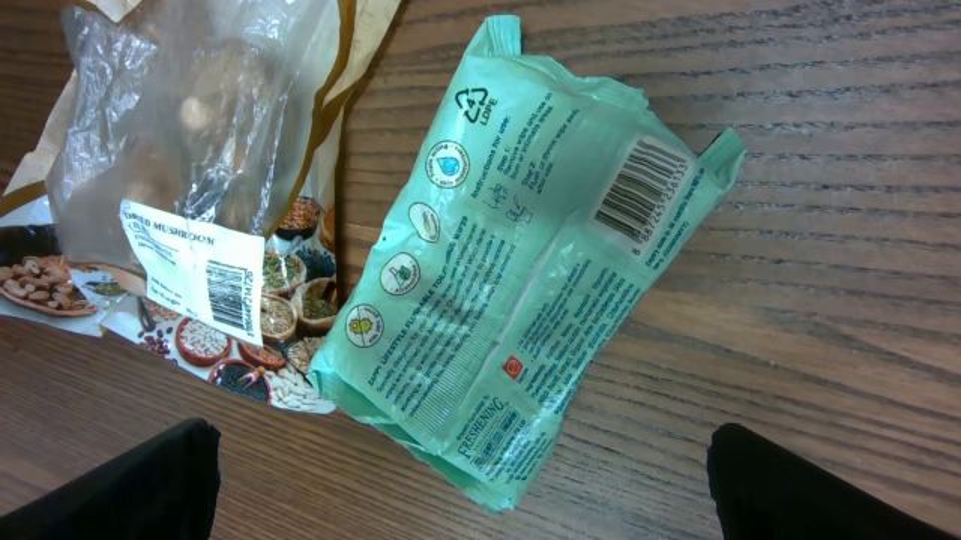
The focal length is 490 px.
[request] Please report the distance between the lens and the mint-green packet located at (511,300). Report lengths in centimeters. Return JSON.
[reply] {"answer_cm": 13.5}
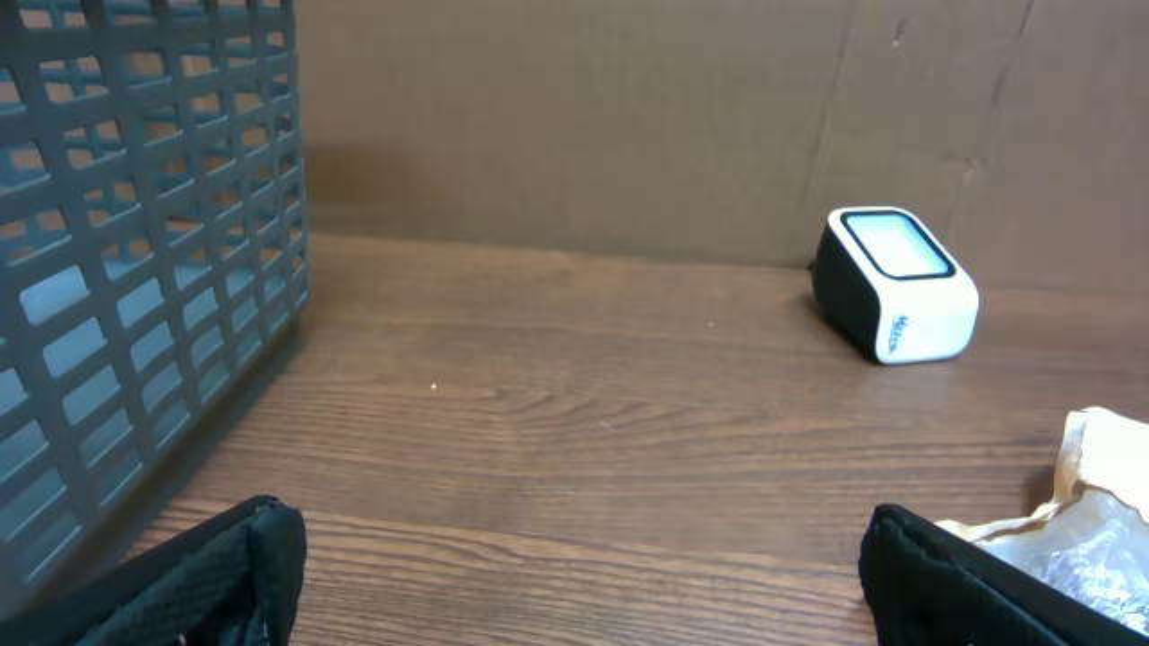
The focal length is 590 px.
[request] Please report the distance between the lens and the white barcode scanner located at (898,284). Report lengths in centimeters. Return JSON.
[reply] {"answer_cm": 43.6}
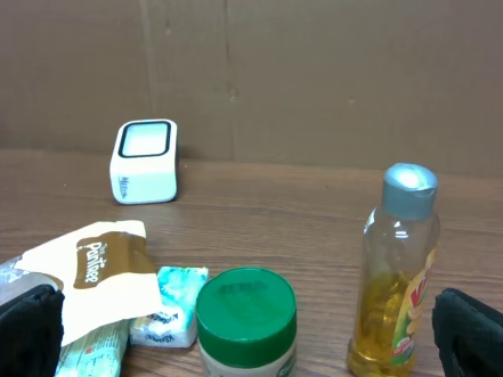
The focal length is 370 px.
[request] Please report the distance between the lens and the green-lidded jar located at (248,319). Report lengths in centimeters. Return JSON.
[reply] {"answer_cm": 22.1}
